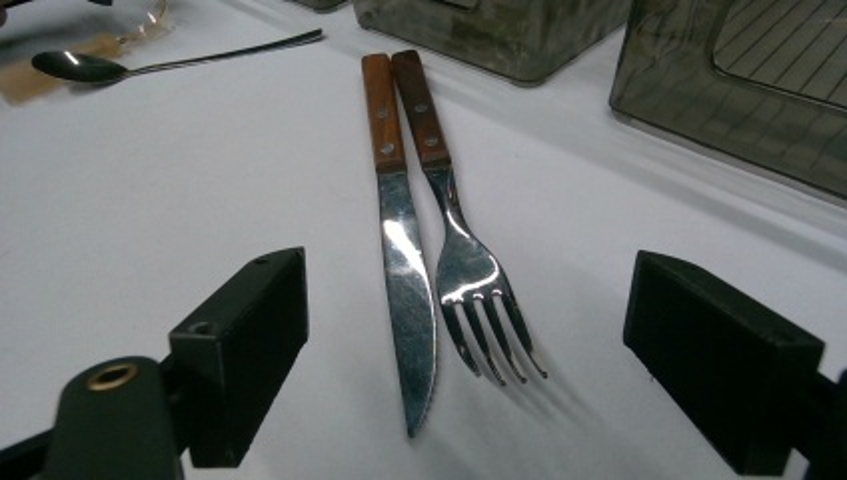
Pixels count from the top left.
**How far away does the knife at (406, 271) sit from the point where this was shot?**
152mm.

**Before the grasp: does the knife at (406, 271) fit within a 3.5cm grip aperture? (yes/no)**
Yes.

